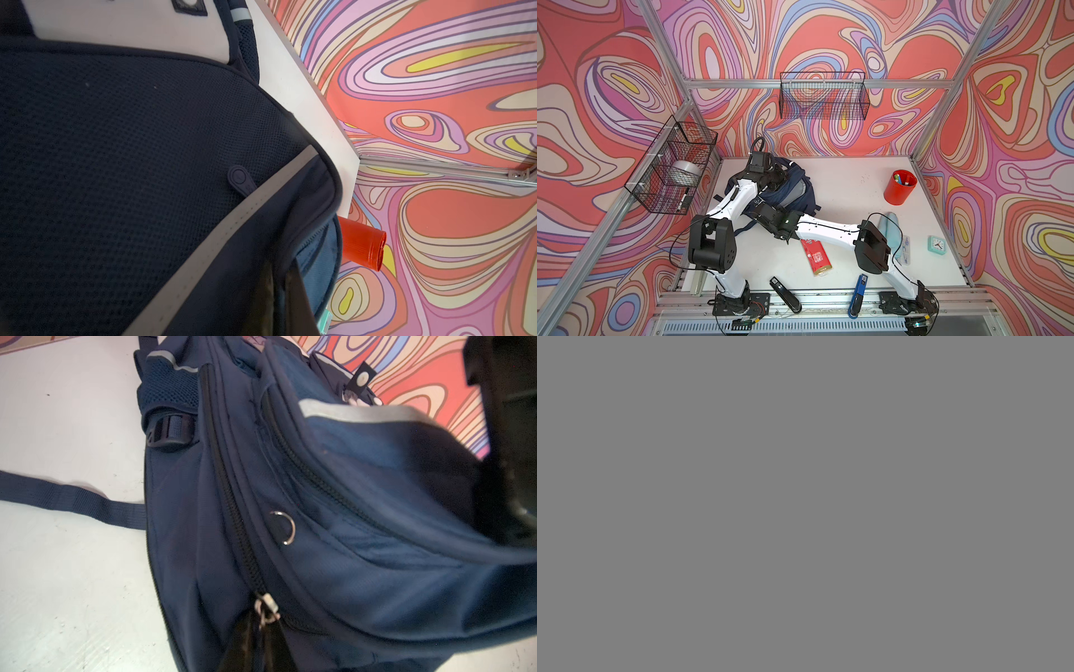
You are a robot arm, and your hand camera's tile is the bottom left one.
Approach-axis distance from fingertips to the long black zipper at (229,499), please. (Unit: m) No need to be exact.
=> 0.03 m
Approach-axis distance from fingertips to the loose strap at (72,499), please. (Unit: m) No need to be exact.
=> 0.10 m
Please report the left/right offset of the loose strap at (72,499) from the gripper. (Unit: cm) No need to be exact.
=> left by 17 cm
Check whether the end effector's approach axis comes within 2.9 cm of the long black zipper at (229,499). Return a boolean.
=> false
